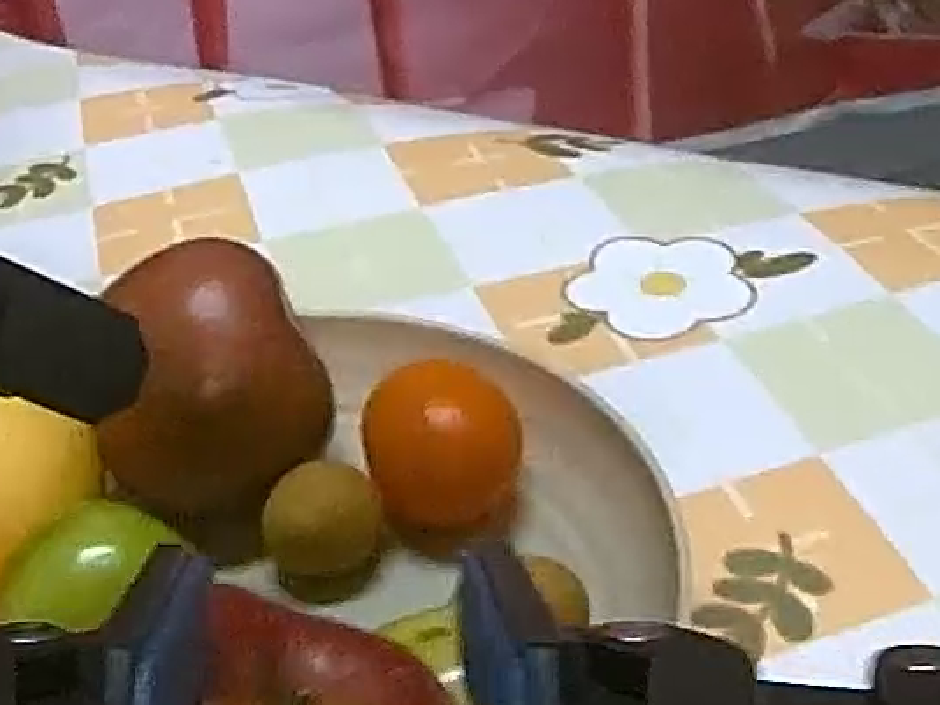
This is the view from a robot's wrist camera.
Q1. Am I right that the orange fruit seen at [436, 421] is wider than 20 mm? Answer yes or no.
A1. Yes

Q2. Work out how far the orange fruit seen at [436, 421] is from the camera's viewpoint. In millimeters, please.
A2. I'd say 288 mm.

